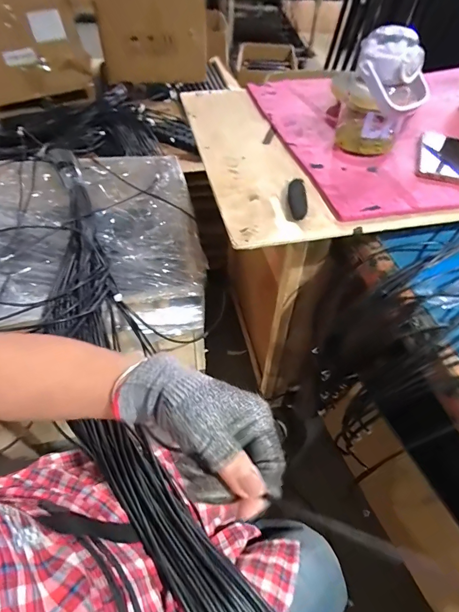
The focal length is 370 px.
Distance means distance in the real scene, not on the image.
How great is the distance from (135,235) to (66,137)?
19.73 inches

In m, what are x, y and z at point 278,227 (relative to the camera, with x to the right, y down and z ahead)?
(0.071, -0.114, 0.529)

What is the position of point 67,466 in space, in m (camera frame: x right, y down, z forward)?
(-0.208, 0.206, 0.472)

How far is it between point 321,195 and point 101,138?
0.808 meters

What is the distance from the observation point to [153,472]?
478 millimetres

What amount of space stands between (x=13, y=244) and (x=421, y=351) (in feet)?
2.460

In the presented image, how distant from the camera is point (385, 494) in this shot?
2.631 ft

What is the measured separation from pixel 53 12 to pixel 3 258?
31.92 inches

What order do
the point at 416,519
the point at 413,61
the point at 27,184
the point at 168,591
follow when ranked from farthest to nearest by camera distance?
1. the point at 27,184
2. the point at 416,519
3. the point at 413,61
4. the point at 168,591

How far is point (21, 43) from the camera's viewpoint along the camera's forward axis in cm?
110.4

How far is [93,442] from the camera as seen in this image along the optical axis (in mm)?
491

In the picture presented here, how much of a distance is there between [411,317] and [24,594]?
1.585ft

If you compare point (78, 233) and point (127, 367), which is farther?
point (78, 233)

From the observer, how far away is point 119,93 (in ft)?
3.965

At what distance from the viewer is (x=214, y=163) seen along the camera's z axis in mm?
642

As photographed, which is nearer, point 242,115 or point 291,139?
point 291,139

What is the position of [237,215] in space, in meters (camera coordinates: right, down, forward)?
(0.012, -0.133, 0.538)

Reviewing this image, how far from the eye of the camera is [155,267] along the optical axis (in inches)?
27.91

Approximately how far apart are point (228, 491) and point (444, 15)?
7.994ft

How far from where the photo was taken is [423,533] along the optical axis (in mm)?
739

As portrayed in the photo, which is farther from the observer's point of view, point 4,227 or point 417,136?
point 4,227

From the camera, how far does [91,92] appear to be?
1345mm

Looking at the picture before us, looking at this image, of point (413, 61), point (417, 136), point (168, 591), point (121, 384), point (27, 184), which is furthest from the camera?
point (27, 184)
